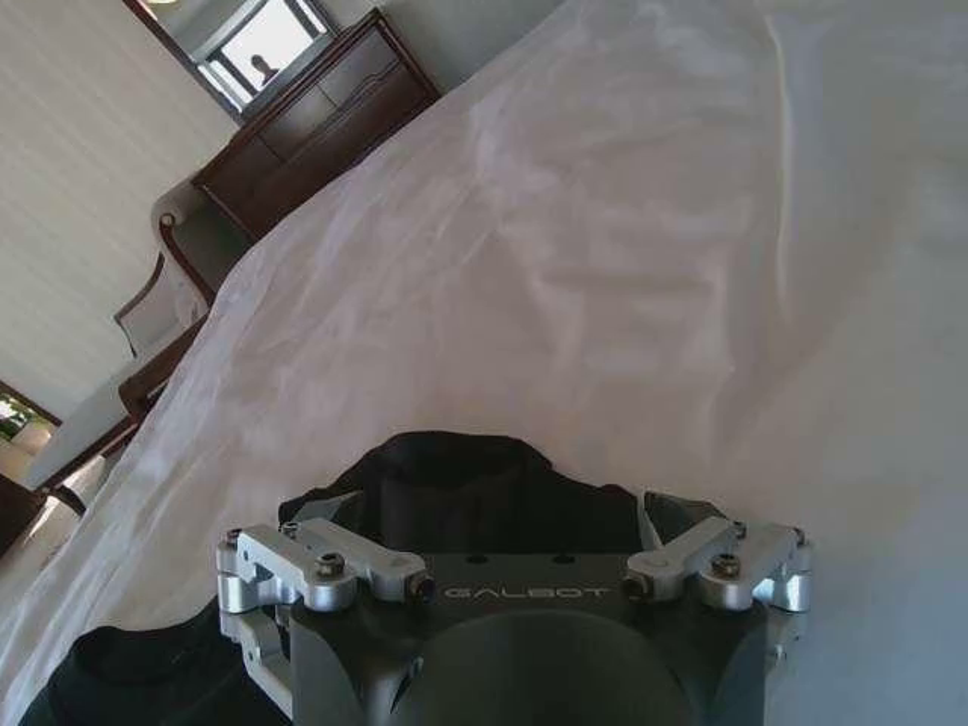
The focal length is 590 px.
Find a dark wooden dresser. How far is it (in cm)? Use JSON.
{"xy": [365, 86], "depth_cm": 257.5}
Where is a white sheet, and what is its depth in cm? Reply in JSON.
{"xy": [660, 253], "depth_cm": 33.5}
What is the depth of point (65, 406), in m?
3.817
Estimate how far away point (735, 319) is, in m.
0.262
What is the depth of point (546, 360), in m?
0.336
